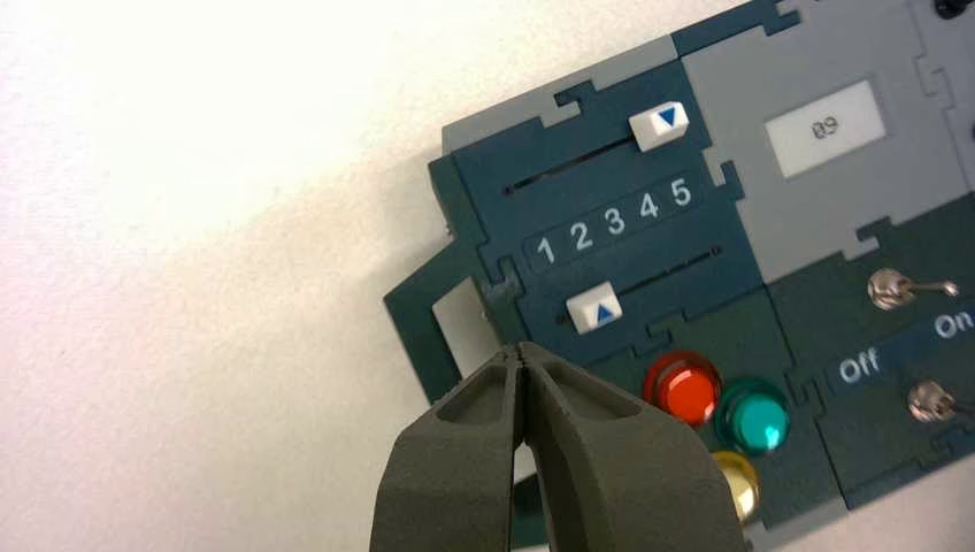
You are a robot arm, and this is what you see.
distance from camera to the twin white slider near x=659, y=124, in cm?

18.4

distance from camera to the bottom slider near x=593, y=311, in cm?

18.7

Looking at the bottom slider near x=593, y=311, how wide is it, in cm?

1.9

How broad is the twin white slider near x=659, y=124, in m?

0.014

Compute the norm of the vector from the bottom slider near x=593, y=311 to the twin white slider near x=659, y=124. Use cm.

7.3

